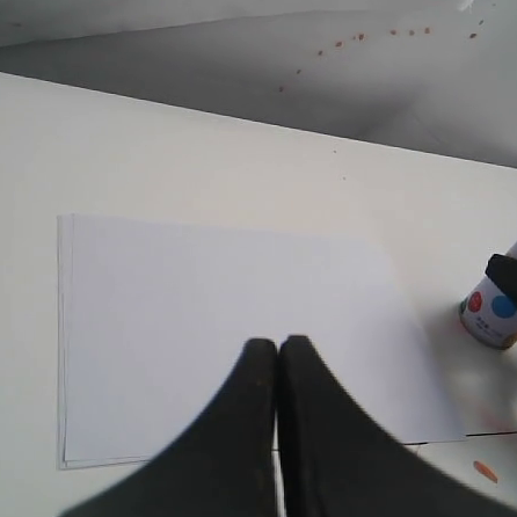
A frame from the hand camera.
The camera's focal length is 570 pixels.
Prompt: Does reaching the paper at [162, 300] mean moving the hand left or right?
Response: Left, no doubt.

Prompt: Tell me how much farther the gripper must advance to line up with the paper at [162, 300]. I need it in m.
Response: About 0.298 m along the axis.

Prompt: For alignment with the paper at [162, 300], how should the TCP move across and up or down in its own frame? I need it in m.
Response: Move 0.087 m left and 0.120 m down.

